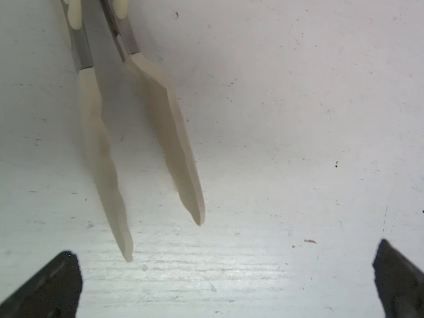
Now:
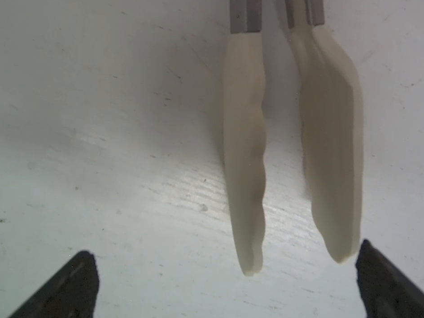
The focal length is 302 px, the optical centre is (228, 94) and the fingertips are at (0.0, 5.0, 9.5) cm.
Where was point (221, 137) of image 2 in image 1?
[85, 155]
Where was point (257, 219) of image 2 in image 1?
[117, 204]
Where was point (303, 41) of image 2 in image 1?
[132, 68]
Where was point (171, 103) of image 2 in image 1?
[41, 142]
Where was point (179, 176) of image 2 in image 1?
[61, 203]
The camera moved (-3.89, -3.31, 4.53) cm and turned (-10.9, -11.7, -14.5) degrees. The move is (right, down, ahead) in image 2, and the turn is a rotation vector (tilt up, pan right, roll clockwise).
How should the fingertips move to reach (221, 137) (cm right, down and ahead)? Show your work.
In image 1: (85, 155)
Lens distortion: small
Corrected for the turn = (85, 155) rotated by (10.9, 11.7, 14.5) degrees = (153, 68)
Parallax in y = 68 - 137 = -69 px
Pixels from centre = 68 - 94 = -26 px
Depth = (focal length · move down - pixels from centre · move ahead) / parallax = (302 · (-3.31) - (-26) · 4.53) / (-69) = (-999.62 - (-117.78)) / (-69) = -881.84 / (-69) = 12.8 cm
Right of the camera = (x - centre x) · depth / focal length = (221 - 228) · 12.8 / 302 = -0.3 cm
Down from the camera = (y - centre y) · depth / focal length = (137 - 94) · 12.8 / 302 = 1.8 cm
Offset = (right, down, depth) - fingertips = (-0.3, 1.8, 12.8) - (0.0, 5.0, 9.5) = (-0.3, -3.2, 3.3) cm
If I closed now, would that point be between the fingertips? no
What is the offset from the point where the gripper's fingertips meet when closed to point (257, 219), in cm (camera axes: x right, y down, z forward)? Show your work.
In image 1: (117, 204)
Lens distortion: small
Corrected for the turn = (117, 204) rotated by (10.9, 11.7, 14.5) degrees = (171, 118)
Parallax in y = 118 - 219 = -101 px
Pixels from centre = 118 - 94 = 24 px
Depth = (focal length · move down - pixels from centre · move ahead) / parallax = (302 · (-3.31) - 24 · 4.53) / (-101) = (-999.62 - 108.72) / (-101) = -1108.34 / (-101) = 11.0 cm
Right of the camera ≈ 1.0 cm
Down from the camera ≈ 4.2 cm
Offset = (right, down, depth) - fingertips = (1.0, 4.2, 11.0) - (0.0, 5.0, 9.5) = (1.0, -0.8, 1.5) cm
If I closed now, would that point be between the fingertips? no
